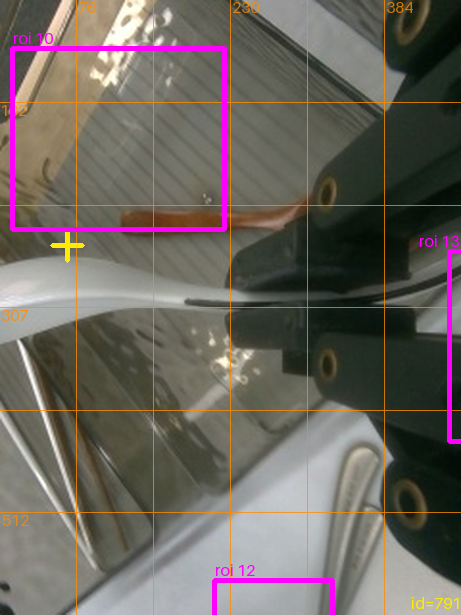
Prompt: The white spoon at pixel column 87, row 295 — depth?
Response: Looks like 94 millimeters.

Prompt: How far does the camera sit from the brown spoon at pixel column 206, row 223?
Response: Estimated at 251 millimeters.

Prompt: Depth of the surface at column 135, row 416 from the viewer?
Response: About 236 millimeters from the camera.

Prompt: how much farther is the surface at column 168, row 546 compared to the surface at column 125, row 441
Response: By about 64 millimeters.

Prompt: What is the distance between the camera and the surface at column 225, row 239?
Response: 250 millimeters or so.

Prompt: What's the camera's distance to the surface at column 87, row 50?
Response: It's roughly 276 millimeters from the lens.

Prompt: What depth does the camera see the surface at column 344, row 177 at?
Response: It's roughly 68 millimeters from the lens.

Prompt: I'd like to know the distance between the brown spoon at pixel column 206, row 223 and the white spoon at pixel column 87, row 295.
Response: That's roughly 165 millimeters.

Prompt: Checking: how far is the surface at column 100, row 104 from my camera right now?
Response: Approximately 287 millimeters.

